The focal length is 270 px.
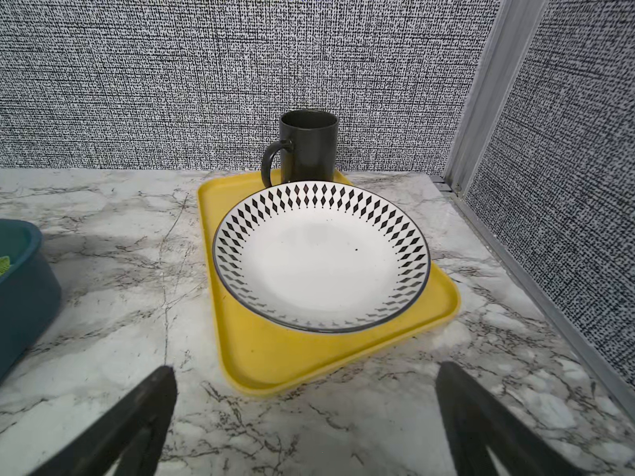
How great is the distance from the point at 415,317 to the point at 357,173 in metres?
0.275

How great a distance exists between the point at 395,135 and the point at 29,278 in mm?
473

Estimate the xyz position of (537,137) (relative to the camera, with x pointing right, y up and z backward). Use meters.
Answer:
(0.290, 0.125, -0.364)

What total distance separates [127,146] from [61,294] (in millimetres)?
308

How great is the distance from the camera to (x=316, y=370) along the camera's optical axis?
19.6 centimetres

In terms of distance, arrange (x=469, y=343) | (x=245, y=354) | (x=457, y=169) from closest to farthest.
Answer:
(x=245, y=354) → (x=469, y=343) → (x=457, y=169)

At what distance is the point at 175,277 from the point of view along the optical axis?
0.879 ft

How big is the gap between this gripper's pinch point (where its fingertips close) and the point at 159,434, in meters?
0.049

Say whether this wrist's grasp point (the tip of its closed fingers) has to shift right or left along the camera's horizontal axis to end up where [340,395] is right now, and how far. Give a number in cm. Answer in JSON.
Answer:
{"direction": "right", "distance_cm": 2.0}

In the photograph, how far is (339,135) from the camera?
1.477 feet

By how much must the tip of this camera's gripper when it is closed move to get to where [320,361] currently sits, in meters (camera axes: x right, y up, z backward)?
(0.006, -0.041, -0.112)

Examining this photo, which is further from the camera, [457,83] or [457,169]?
[457,169]

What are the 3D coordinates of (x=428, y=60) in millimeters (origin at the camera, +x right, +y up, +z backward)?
(158, 238, -383)

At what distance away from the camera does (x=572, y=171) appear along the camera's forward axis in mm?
323

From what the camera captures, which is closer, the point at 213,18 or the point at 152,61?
the point at 213,18

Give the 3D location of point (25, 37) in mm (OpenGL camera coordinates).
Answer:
(-430, 277, -363)

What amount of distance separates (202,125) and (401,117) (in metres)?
0.331

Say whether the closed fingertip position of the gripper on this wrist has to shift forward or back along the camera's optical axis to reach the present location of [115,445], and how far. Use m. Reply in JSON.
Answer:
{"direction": "back", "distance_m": 0.031}

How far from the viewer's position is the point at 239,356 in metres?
0.208

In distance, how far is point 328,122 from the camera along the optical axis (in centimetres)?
36.7

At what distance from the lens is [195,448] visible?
0.166 metres

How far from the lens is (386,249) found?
0.292 metres

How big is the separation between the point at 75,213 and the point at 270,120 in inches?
11.98

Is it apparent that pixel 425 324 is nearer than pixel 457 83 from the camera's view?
Yes

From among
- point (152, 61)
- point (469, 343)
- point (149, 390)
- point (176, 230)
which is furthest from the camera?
point (152, 61)

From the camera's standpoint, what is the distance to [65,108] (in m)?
0.419

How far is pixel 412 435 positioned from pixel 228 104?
0.453 meters
